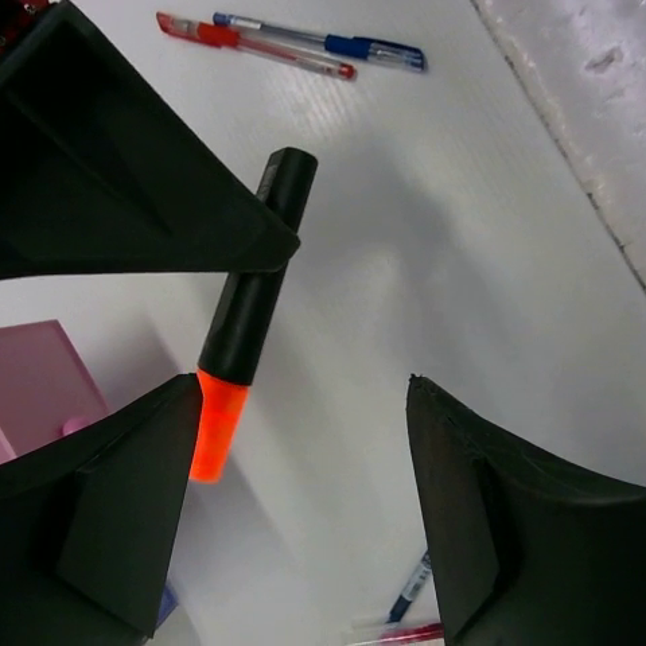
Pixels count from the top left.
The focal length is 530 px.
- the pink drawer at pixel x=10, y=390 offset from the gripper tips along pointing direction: 7.5cm
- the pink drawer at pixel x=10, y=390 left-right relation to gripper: left
